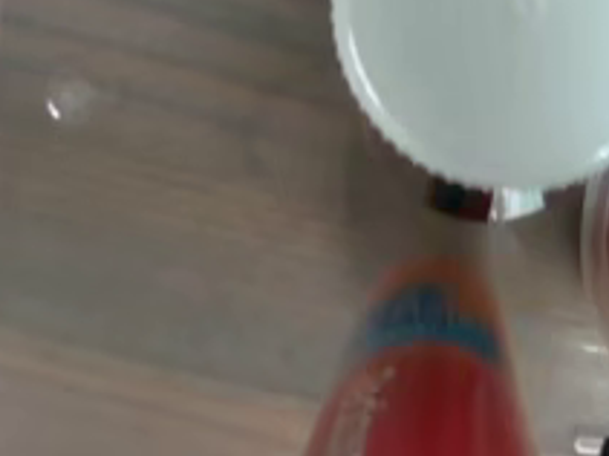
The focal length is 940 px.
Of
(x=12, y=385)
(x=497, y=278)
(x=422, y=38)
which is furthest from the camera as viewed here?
(x=12, y=385)

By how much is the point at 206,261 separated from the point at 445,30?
0.452 feet

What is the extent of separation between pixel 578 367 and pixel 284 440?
6.6 cm

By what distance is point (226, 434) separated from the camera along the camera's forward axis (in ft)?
0.699

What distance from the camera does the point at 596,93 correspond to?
71 mm

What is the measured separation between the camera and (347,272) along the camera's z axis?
0.656 ft

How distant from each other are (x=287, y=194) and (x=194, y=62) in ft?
0.110

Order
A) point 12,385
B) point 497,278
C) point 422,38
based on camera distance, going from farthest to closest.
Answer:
point 12,385 > point 497,278 > point 422,38

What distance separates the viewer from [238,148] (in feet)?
0.646

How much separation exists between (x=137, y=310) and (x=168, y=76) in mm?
52

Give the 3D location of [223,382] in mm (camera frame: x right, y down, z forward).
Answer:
(-17, 34, 210)

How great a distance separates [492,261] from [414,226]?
0.018 metres

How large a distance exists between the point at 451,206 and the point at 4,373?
0.107 metres

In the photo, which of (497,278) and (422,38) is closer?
(422,38)

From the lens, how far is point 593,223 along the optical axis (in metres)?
0.164

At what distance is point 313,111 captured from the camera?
19.3 centimetres

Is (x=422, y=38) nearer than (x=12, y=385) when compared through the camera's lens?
Yes

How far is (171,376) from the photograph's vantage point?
21.2 centimetres

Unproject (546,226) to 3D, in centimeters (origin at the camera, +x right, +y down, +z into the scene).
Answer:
(5.0, 0.0, 19.1)

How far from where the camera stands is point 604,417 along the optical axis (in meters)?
0.198

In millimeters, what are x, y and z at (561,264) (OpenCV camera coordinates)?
(54, 7, 192)

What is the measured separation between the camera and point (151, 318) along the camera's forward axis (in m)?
0.209
